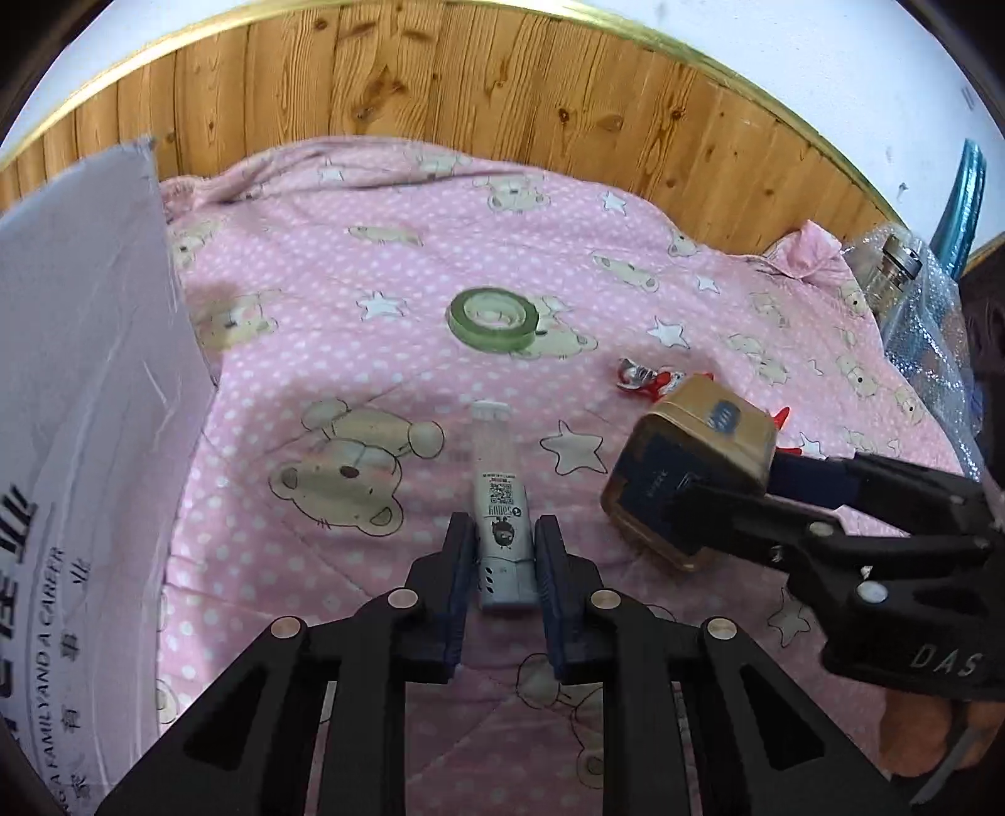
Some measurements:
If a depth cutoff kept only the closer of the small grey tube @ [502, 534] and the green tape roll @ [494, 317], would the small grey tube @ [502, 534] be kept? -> Yes
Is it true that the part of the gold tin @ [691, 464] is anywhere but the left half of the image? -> Yes
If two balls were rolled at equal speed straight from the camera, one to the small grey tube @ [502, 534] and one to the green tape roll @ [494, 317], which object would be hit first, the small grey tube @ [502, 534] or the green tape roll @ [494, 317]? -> The small grey tube
